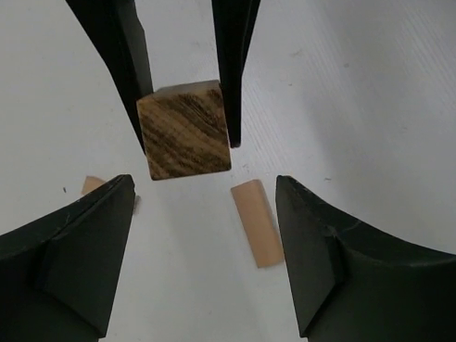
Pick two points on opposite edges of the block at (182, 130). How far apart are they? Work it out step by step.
Physical size ≈ 3.0 cm
Edge pixels: (143, 136), (226, 124)
Size in the image = √((226 − 143)² + (136 − 124)²) = 84 px
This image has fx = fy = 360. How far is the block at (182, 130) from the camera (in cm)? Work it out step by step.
Depth = focal length × physical size ÷ size in the image = 360 × 3.0 ÷ 84 = 12.9 cm
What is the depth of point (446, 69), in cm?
34.6
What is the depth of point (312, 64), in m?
0.39
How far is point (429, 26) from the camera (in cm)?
35.3
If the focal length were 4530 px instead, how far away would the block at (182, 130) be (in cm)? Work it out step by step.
Depth = focal length × physical size ÷ size in the image = 4530 × 3.0 ÷ 84 = 161.8 cm
